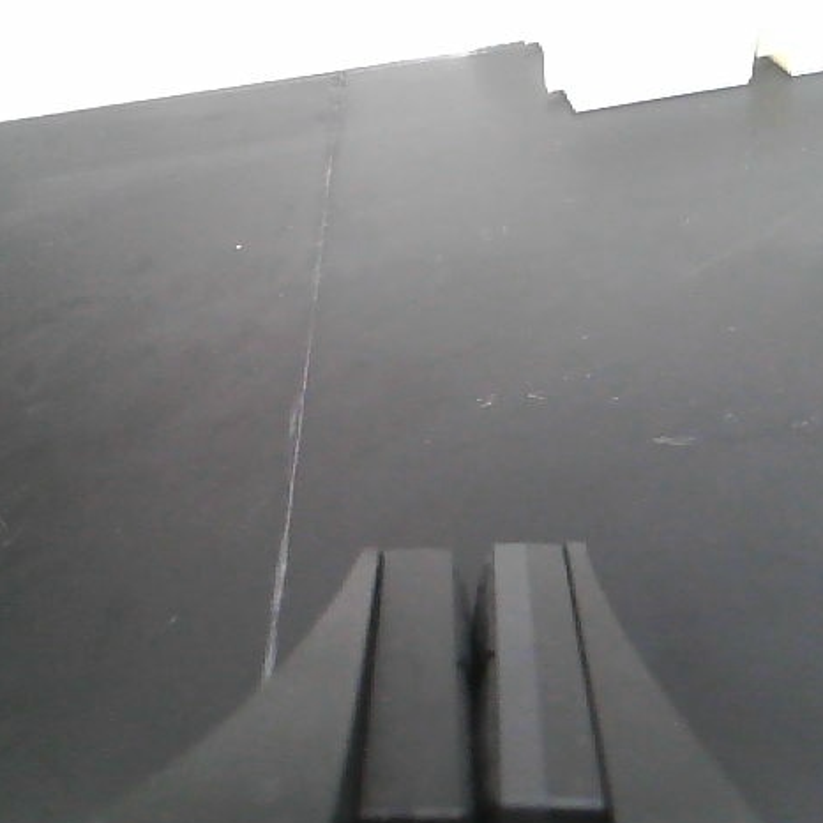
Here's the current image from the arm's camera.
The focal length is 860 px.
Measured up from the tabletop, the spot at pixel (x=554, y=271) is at 0 inches.
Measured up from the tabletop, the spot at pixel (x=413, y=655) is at 5 inches.
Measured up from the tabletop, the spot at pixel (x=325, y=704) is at 6 inches.
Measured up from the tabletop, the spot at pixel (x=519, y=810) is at 6 inches.
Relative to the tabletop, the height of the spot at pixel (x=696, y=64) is 1 inch.
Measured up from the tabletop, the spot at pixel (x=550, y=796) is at 6 inches.
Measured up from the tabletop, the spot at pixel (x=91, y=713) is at 0 inches.
